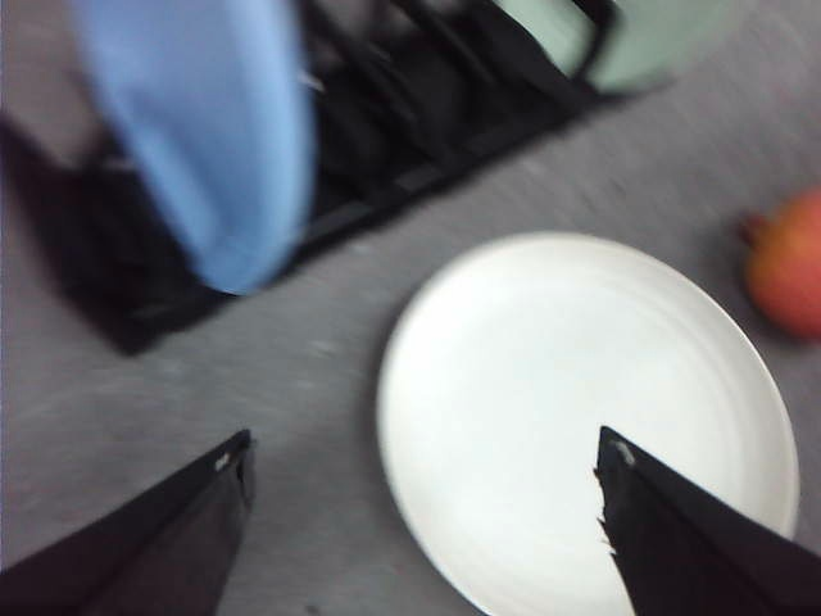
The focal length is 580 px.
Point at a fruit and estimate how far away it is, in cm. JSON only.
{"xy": [783, 275], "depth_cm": 31.4}
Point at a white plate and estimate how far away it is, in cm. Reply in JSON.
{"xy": [552, 336], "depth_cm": 33.1}
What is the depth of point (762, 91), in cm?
42.8
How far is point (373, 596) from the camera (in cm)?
27.4
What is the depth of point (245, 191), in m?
0.284
